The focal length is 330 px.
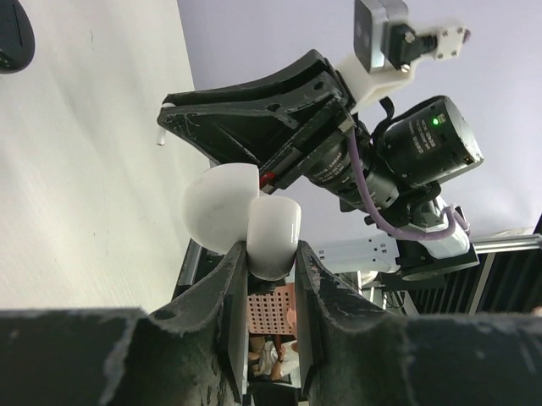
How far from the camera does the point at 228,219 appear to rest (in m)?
0.134

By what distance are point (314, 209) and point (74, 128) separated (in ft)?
2.288

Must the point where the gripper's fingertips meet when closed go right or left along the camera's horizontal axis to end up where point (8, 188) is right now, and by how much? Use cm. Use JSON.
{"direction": "left", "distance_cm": 15.0}

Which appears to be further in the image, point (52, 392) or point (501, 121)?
point (501, 121)

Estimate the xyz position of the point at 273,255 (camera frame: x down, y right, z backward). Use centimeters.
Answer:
(2.0, -0.1, -12.6)

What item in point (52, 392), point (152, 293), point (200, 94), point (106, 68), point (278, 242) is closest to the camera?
point (52, 392)

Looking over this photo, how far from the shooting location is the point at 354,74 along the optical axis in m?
0.234

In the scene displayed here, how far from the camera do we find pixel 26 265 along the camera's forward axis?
0.194 meters

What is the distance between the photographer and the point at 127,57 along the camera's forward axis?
1.183ft

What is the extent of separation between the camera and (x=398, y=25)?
200 mm

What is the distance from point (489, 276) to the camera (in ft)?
8.766

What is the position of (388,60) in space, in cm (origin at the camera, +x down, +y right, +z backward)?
(-9.2, 7.3, -21.4)

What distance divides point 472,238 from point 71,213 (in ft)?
3.347

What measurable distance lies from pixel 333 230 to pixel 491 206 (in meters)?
0.446

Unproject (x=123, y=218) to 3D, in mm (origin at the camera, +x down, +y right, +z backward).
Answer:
(16, -149, -320)

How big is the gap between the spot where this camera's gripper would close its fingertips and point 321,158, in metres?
0.119

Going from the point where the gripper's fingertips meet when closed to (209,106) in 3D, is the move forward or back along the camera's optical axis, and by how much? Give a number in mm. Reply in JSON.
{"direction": "forward", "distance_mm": 77}

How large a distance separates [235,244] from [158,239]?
0.985ft

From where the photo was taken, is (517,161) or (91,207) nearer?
(91,207)

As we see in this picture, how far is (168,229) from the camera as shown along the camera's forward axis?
450 mm

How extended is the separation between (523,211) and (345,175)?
920mm

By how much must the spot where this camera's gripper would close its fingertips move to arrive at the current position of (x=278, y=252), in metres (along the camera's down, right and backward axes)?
(0.000, 0.003, 0.023)

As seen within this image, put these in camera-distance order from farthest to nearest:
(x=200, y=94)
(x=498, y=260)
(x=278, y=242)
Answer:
(x=498, y=260) → (x=200, y=94) → (x=278, y=242)

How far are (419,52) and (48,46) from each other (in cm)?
25.2

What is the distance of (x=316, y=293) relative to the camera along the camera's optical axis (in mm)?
87

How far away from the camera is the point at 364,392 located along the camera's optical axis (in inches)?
1.97

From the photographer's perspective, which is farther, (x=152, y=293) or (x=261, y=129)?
(x=152, y=293)
